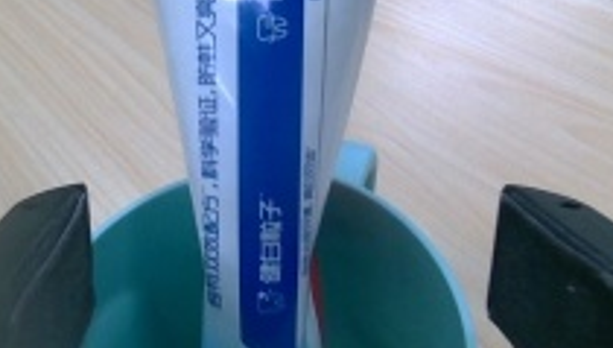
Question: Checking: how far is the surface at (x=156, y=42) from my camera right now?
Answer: about 365 mm

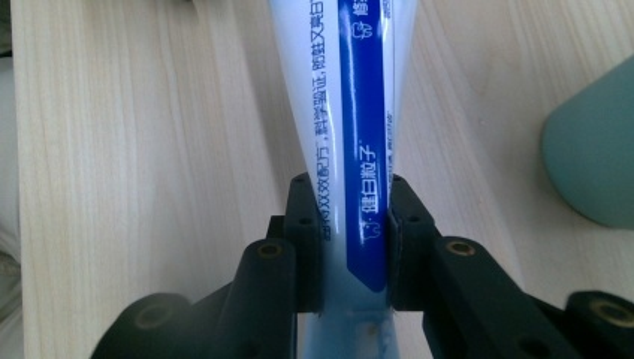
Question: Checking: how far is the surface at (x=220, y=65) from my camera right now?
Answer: about 170 mm

